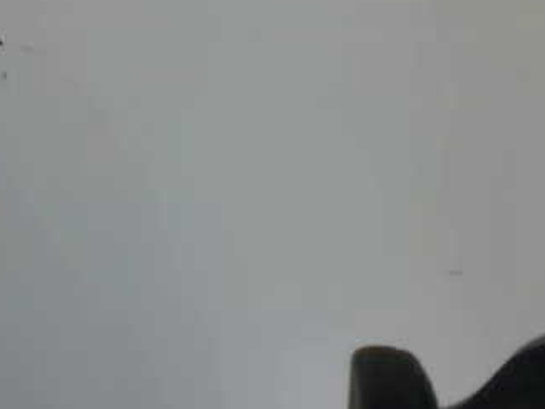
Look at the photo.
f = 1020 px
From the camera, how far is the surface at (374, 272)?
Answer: 50.6 cm
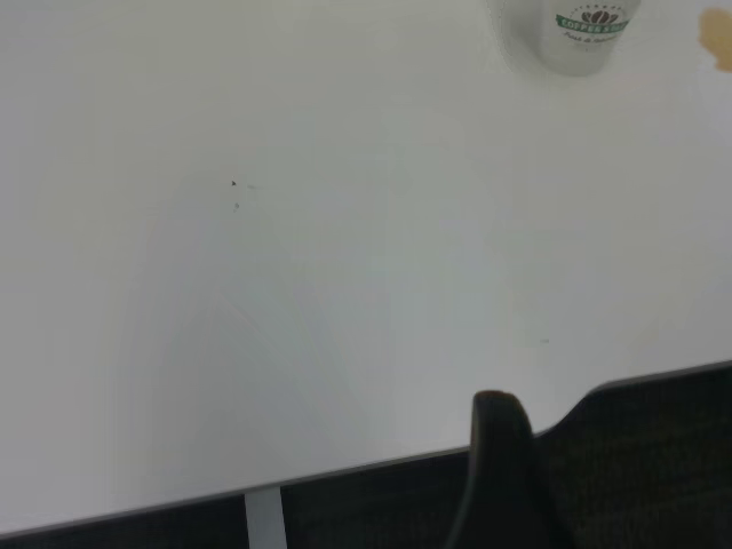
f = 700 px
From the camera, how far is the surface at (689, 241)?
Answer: 53.5 cm
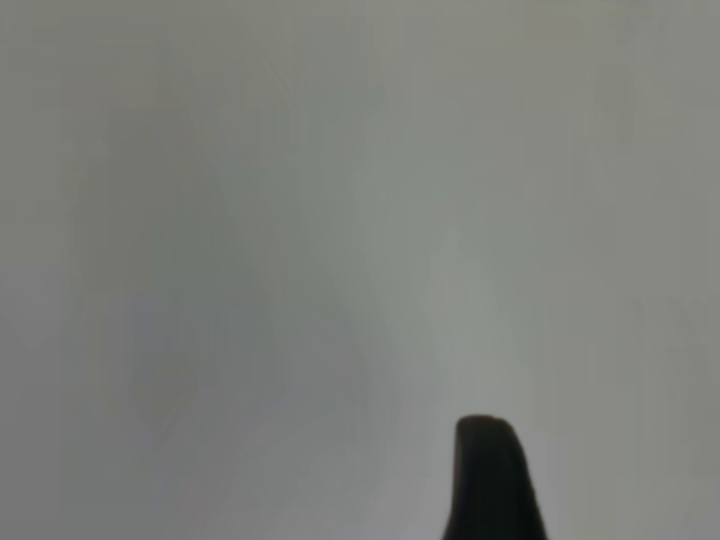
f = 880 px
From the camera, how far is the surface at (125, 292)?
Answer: 37.2 cm
